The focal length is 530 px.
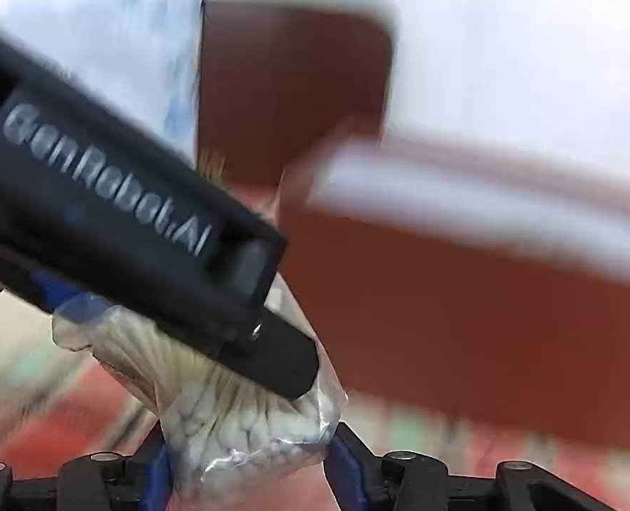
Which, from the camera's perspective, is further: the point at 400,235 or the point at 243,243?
the point at 400,235

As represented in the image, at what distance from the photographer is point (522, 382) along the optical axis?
23.2 cm

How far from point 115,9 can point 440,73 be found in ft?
1.25

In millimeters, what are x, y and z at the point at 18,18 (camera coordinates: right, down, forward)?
(-368, -318, 554)

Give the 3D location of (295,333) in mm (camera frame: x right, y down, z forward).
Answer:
(-4, 15, 103)

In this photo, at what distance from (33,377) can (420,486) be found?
0.21m

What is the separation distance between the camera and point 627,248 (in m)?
0.36

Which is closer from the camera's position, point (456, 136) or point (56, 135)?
point (56, 135)

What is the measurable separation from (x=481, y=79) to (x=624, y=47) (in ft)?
0.64

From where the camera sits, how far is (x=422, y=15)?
540mm

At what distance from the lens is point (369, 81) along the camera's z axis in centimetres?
54.7

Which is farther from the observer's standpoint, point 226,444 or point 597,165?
point 597,165

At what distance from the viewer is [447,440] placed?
0.23 metres

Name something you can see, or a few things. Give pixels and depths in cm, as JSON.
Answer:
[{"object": "brown lid", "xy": [297, 85], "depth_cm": 55.6}, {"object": "brown open box", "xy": [530, 361], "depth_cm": 22.6}]

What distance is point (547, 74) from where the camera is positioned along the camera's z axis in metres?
0.54

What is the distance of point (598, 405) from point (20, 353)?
29.8 centimetres

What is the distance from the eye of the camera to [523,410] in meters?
0.24

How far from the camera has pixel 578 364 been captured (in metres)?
0.22
